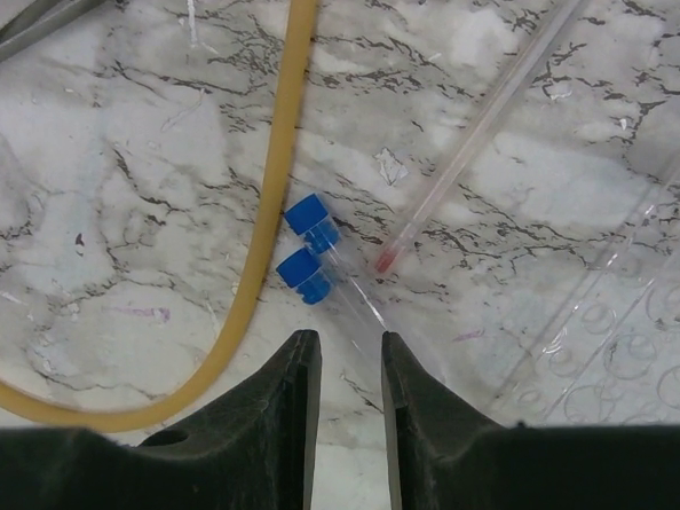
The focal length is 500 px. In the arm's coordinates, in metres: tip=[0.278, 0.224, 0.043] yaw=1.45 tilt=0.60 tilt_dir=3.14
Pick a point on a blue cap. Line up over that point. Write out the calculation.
Blue cap: at (301, 272)
Going straight down, the gripper lands at: (359, 308)
Gap right in the image ≈ -0.018 m
Gap up in the image ≈ 0.016 m
Image right, in the arm's axes = (cos(yaw), sin(yaw)) = (cos(1.45), sin(1.45)) = (0.121, 0.993)
Image up, in the arm's axes = (-sin(yaw), cos(yaw)) = (-0.993, 0.121)
Move = gap right × image right + gap up × image up = -0.018 × (0.121, 0.993) + 0.016 × (-0.993, 0.121) = (-0.018, -0.016) m
Target = tip + move = (0.278, 0.224) + (-0.018, -0.016) = (0.260, 0.208) m
Distance to move = √((-0.018)² + (-0.016)²) = 0.024 m
Lined up before the move (within 0.02 m)? 0.024 ≥ 0.02, so no
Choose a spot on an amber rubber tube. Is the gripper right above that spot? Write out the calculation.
Amber rubber tube: at (31, 407)
Going straight down, the gripper lands at: (359, 308)
Gap right in the image ≈ -0.137 m
Gap up in the image ≈ -0.046 m
Image right, in the arm's axes = (cos(yaw), sin(yaw)) = (cos(1.45), sin(1.45)) = (0.121, 0.993)
Image up, in the arm's axes = (-sin(yaw), cos(yaw)) = (-0.993, 0.121)
Move = gap right × image right + gap up × image up = -0.137 × (0.121, 0.993) + (-0.046) × (-0.993, 0.121) = (0.029, -0.142) m
Target = tip + move = (0.278, 0.224) + (0.029, -0.142) = (0.307, 0.082) m
Distance to move = √(0.029² + (-0.142)²) = 0.145 m
Lined up (within 0.02 m)? 0.145 ≥ 0.02, so no
